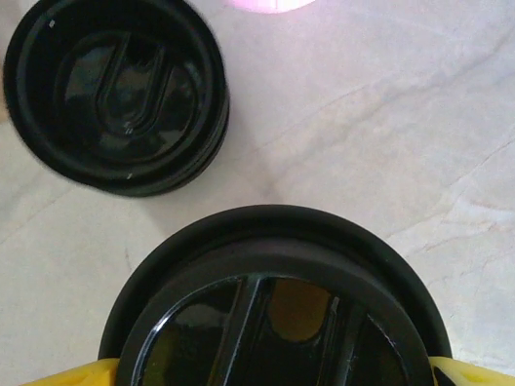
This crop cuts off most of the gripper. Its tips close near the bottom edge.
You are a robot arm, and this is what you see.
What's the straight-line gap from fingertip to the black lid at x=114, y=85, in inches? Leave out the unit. 5.9
